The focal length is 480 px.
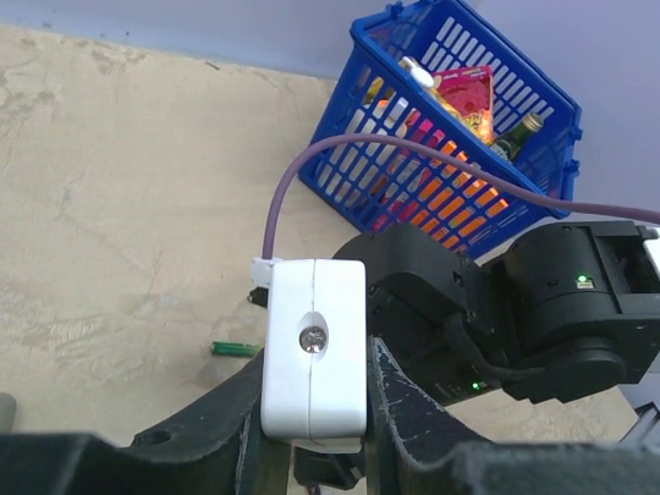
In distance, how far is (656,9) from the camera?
66.2cm

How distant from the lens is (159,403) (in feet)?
1.213

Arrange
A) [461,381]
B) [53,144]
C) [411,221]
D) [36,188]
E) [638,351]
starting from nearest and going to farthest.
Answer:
[638,351]
[461,381]
[36,188]
[53,144]
[411,221]

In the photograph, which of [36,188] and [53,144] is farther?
[53,144]

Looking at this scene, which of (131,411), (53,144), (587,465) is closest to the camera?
(587,465)

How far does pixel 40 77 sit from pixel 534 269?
51.6 centimetres

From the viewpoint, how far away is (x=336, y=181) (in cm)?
59.2

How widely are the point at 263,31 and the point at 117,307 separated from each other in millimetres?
497

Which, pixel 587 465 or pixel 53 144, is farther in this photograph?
pixel 53 144

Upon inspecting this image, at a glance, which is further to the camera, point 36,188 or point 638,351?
point 36,188

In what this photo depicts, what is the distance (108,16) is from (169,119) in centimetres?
16.2

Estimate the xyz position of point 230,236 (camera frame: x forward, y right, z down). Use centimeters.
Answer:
(50.5, -10.3, -1.1)

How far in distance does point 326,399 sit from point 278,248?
0.447m

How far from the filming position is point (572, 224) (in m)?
0.249

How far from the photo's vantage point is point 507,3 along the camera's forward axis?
83.5 centimetres

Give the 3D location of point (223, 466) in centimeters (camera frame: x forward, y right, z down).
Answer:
(6.1, -1.4, 2.8)

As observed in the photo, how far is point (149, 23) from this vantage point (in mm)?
633

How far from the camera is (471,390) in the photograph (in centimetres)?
26.2

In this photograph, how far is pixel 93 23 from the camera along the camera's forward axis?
597mm

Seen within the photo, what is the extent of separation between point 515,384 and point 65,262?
0.359m

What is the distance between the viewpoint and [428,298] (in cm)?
22.9

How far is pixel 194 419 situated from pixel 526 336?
19.0cm

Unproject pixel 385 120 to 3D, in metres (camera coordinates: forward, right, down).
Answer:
(0.508, 0.059, -0.134)
